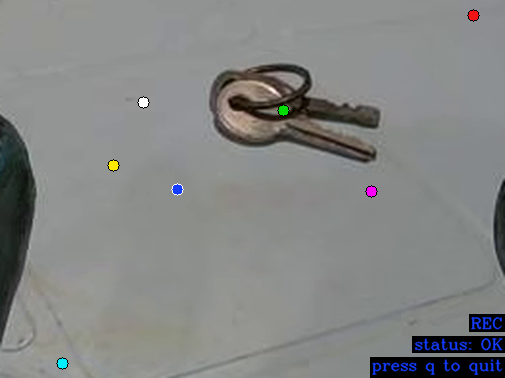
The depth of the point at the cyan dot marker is 164 millimetres.
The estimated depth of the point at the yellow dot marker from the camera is 207 millimetres.
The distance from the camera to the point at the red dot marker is 287 millimetres.
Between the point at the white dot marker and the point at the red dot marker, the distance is 135 millimetres.
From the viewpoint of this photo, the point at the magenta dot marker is 213 millimetres away.
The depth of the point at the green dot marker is 230 millimetres.
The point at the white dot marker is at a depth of 226 millimetres.
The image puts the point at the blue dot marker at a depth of 204 millimetres.
